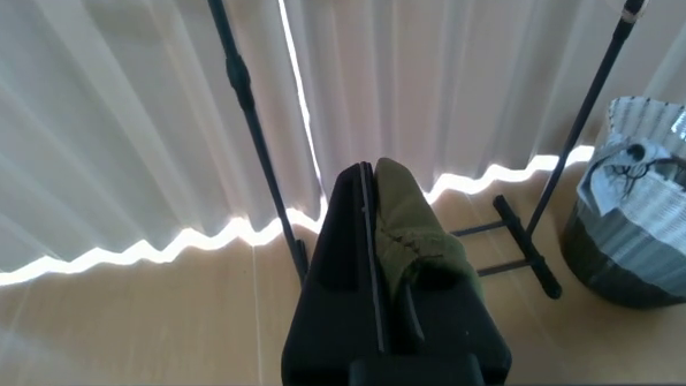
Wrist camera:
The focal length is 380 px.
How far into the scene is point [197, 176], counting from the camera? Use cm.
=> approximately 113.7 centimetres
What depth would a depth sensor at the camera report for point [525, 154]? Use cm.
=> approximately 134.5 centimetres
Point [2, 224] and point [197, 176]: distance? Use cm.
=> approximately 62.0 centimetres
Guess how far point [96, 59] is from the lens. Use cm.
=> approximately 82.4 centimetres
